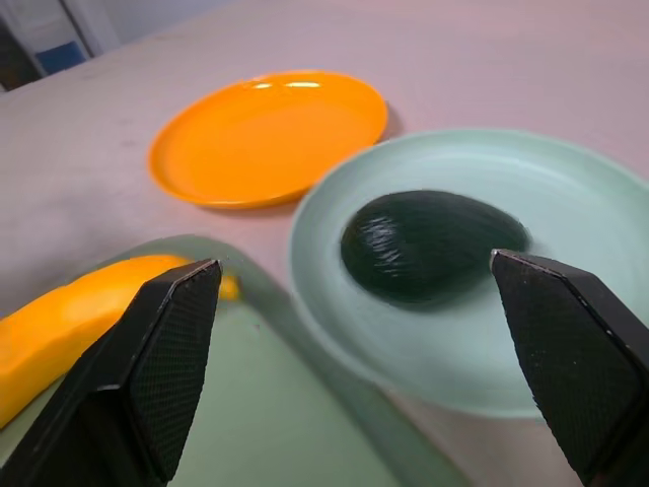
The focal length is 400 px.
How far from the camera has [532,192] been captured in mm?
234

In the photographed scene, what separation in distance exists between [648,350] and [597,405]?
0.012 m

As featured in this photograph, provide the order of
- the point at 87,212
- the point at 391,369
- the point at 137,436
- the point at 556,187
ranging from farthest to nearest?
the point at 87,212, the point at 556,187, the point at 391,369, the point at 137,436

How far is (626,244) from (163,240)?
0.880 ft

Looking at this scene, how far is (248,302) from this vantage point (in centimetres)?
21.7

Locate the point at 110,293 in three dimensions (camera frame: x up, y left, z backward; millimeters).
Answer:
(-26, 106, -202)

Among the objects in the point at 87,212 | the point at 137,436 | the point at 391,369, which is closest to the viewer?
the point at 137,436

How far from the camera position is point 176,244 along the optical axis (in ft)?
0.879

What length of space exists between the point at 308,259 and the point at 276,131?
0.174m

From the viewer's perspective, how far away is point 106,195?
1.099ft

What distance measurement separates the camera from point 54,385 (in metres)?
0.196

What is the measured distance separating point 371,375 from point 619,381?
0.110 meters

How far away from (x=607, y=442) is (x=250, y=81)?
417 millimetres

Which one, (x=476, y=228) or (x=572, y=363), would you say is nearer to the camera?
(x=572, y=363)

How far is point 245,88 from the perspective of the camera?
0.410m

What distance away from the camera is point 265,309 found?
21.2 cm

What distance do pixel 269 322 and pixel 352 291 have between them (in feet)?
0.149

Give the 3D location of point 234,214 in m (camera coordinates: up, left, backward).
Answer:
(0.020, 0.059, -0.282)

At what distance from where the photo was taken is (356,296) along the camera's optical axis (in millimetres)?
204

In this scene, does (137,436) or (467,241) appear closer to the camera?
(137,436)

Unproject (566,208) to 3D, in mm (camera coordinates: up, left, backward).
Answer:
(19, -137, -220)

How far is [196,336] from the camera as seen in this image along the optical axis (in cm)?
8.2

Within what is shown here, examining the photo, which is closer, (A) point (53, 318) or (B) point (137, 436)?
(B) point (137, 436)
